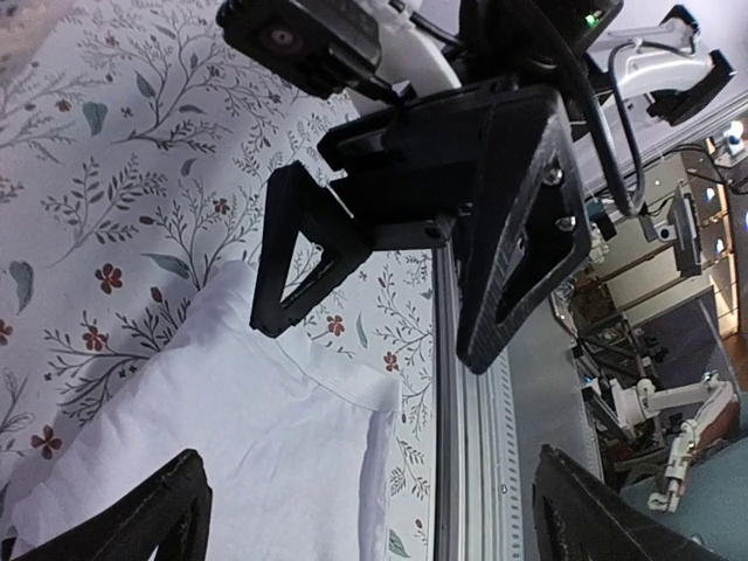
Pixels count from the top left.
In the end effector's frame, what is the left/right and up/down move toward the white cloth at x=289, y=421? 0.049 meters to the left, 0.088 meters down
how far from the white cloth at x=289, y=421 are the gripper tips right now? approx 0.143 meters
